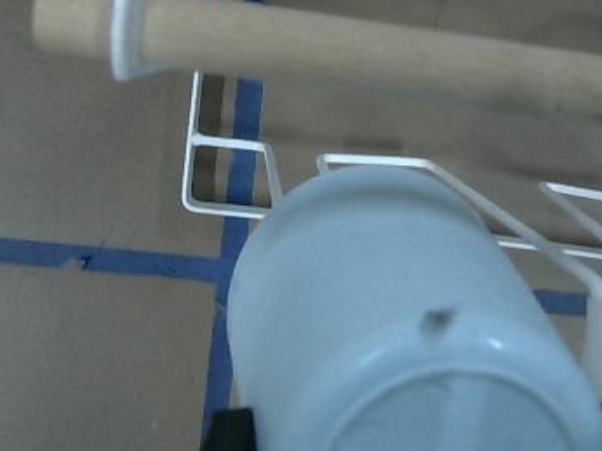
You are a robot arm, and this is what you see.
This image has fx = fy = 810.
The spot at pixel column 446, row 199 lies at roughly 6.9 in from the camera.
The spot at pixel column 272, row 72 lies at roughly 5.6 in from the camera.
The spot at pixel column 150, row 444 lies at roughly 13.5 in from the camera.
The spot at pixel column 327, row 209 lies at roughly 6.7 in from the camera.
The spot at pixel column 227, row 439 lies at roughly 5.7 in from the camera.
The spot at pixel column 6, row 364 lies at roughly 13.2 in from the camera.
